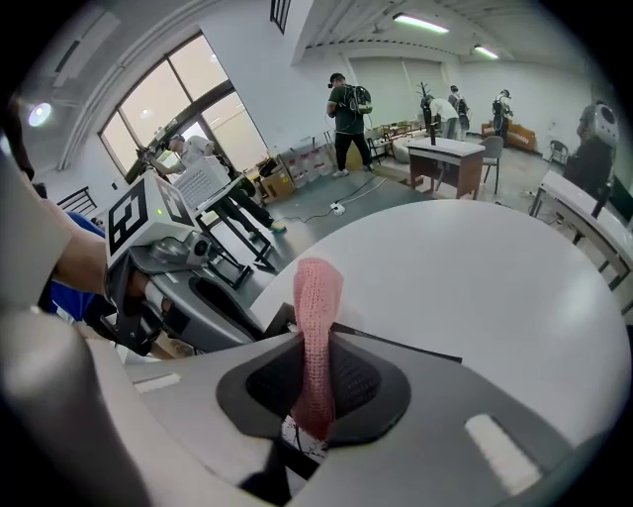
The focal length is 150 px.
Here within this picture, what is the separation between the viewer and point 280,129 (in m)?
2.568

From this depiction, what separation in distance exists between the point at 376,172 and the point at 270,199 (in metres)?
2.061

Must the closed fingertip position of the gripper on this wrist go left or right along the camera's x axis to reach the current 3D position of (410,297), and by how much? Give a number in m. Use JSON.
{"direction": "right", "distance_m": 0.094}

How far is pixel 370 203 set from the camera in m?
1.513

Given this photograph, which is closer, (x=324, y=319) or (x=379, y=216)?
(x=324, y=319)

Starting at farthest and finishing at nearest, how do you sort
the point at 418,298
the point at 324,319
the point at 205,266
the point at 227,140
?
the point at 227,140
the point at 205,266
the point at 418,298
the point at 324,319

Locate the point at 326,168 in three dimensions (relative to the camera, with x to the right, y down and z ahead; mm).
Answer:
(225, -1842, 2780)

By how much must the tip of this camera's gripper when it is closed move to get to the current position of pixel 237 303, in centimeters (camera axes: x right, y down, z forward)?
(-7.8, -0.4, 4.1)

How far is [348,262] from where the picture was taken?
17.6cm

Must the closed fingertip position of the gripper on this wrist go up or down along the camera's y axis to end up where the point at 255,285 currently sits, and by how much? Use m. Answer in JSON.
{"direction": "down", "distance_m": 0.194}

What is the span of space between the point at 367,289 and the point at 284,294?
0.098 meters

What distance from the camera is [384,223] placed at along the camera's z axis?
19.7 cm

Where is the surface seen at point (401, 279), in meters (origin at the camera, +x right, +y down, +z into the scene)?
(0.084, 0.021, 0.136)

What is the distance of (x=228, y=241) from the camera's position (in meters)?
2.279

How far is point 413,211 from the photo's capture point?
18.9 cm

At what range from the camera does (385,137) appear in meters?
2.809

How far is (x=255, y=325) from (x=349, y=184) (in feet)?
7.539

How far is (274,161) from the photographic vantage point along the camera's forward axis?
96.58 inches

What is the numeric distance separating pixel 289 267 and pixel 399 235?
15.3cm

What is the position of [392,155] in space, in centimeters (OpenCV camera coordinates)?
(194.7, -262.7, 312.6)

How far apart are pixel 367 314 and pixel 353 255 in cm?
7.5

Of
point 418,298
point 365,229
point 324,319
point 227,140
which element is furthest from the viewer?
point 227,140

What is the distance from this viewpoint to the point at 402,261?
148 millimetres

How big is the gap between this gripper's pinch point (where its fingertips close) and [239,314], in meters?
0.077

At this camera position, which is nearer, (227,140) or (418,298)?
(418,298)

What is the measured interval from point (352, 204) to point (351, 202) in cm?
5.7

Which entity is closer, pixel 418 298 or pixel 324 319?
pixel 324 319
